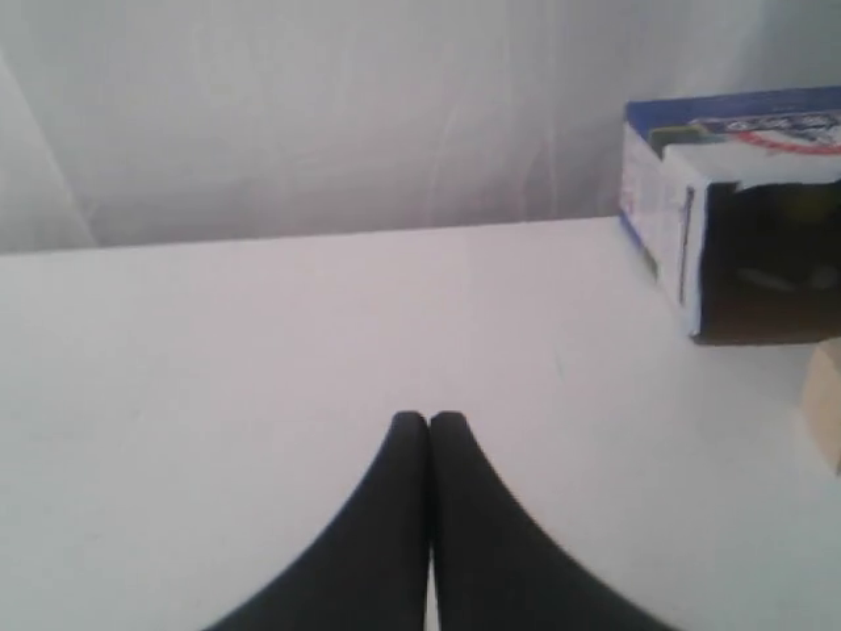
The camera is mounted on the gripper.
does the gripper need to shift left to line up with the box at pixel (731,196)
No.

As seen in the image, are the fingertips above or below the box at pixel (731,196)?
Below.

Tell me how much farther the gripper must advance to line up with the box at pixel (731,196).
355 millimeters.

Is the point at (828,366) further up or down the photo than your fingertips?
Up.

